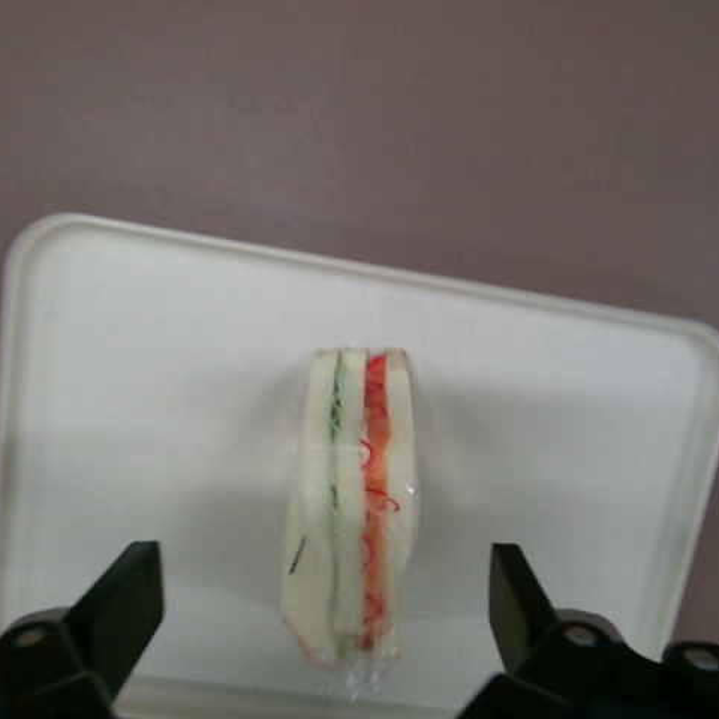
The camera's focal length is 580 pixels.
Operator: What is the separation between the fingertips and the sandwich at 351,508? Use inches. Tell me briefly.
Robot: 2.7 inches away.
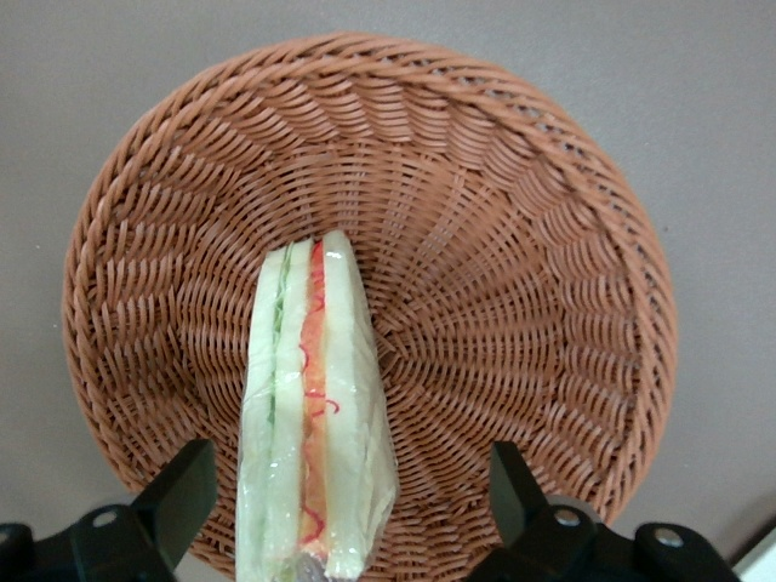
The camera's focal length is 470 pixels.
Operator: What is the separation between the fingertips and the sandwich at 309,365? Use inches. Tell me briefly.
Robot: 1.9 inches away.
